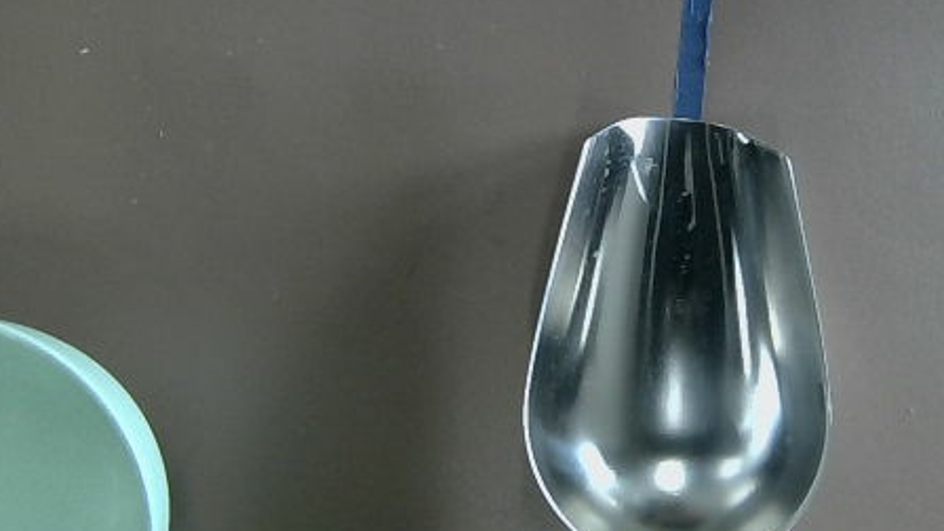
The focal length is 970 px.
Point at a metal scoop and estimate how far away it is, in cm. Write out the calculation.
Location: (675, 414)
Edges: (528, 401), (821, 450)
Size in pixels = sqrt((821 - 528)^2 + (450 - 401)^2) = 297 px
Physical size ≈ 9.7 cm
Depth = focal length * physical size / size in pixels = 970 * 9.7 / 297 = 31.7 cm
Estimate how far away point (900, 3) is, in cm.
34.5
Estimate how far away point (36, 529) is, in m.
0.347
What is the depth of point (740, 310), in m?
0.325
